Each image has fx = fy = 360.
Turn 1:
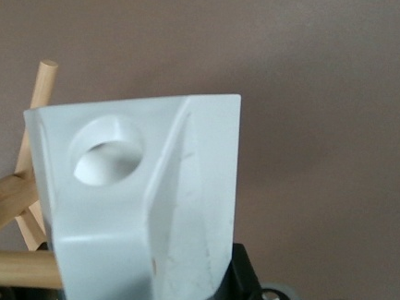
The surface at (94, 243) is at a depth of ten centimetres.
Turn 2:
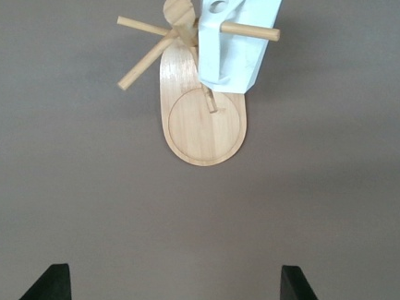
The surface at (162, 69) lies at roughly fifty-eight centimetres from the camera.
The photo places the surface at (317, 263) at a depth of sixty-three centimetres.
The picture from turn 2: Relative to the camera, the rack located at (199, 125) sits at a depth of fifty-nine centimetres.
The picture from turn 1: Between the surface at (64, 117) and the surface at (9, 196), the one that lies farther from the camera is the surface at (9, 196).
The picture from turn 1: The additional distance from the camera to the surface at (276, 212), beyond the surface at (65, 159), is twenty-nine centimetres.
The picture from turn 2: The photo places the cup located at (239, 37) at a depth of thirty-four centimetres.
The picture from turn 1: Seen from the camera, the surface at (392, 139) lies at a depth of forty-one centimetres.
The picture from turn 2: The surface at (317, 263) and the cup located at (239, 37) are forty-six centimetres apart.
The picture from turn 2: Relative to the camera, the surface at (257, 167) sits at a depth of sixty-one centimetres.
